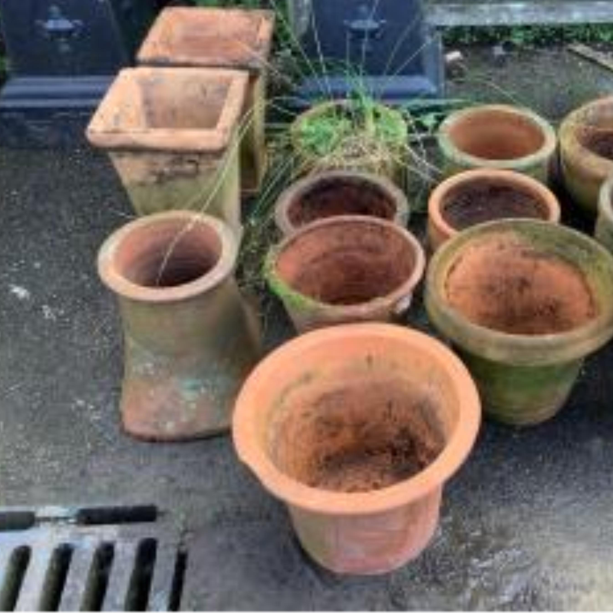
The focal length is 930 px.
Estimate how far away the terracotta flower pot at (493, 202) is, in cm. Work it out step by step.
Edges: (426, 232), (558, 201)
Physical size ≈ 40.2 cm
Size in the image = √((558 − 426)² + (232 − 201)²) = 136 px
Depth = focal length × physical size ÷ size in the image = 930 × 40.2 ÷ 136 = 274.9 cm
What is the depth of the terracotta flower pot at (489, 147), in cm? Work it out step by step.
Edges: (435, 136), (557, 146)
Physical size ≈ 39.2 cm
Size in the image = √((557 − 435)² + (146 − 136)²) = 122 px
Depth = focal length × physical size ÷ size in the image = 930 × 39.2 ÷ 122 = 298.8 cm
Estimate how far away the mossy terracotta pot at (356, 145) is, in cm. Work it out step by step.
Edges: (289, 129), (409, 143)
Physical size ≈ 37.8 cm
Size in the image = √((409 − 289)² + (143 − 129)²) = 121 px
Depth = focal length × physical size ÷ size in the image = 930 × 37.8 ÷ 121 = 290.5 cm
